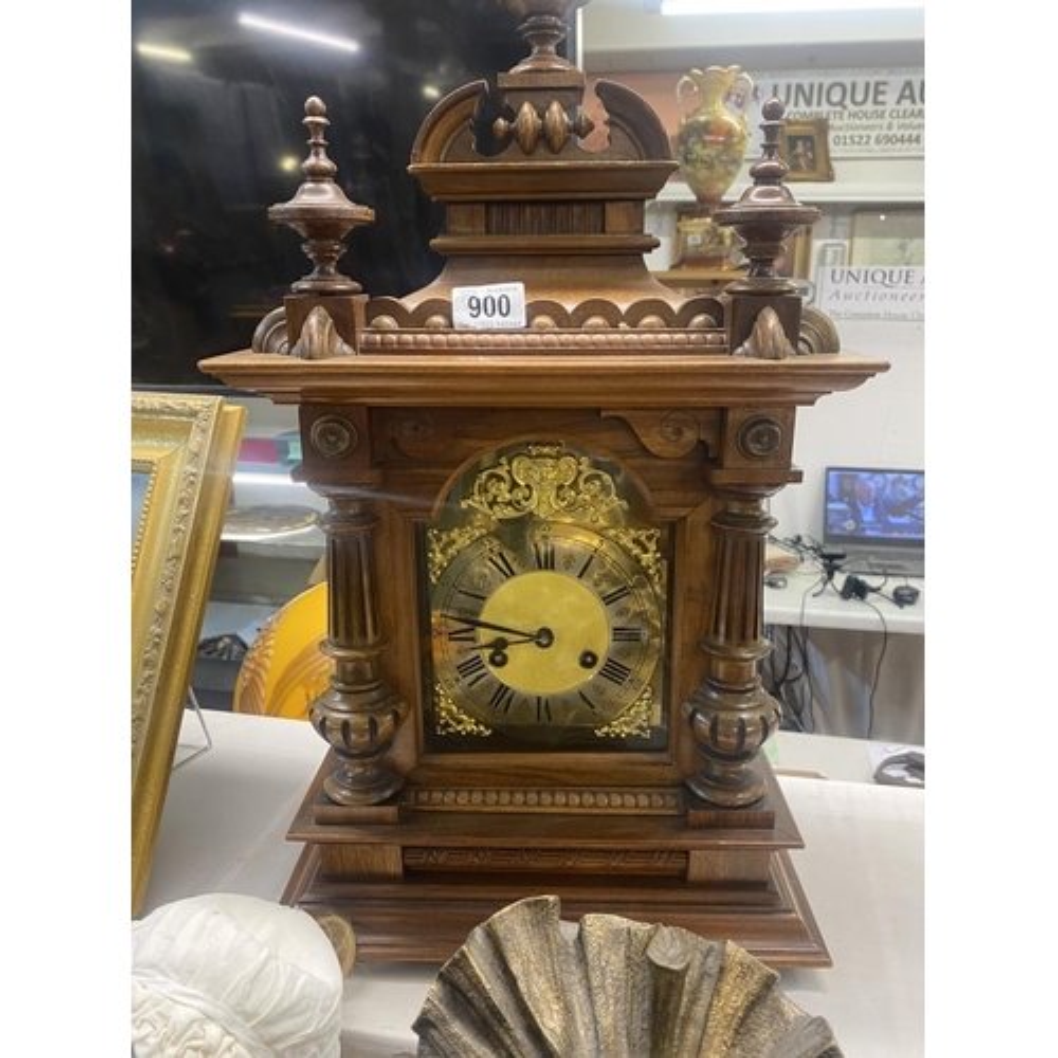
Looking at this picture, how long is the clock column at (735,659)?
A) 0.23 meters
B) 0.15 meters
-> A)
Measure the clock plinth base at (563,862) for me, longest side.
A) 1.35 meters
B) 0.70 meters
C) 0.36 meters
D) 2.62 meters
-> C)
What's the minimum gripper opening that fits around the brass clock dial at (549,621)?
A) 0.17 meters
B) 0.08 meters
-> A)
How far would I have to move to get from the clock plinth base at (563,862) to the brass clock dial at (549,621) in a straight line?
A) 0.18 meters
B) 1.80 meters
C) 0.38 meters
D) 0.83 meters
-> A)
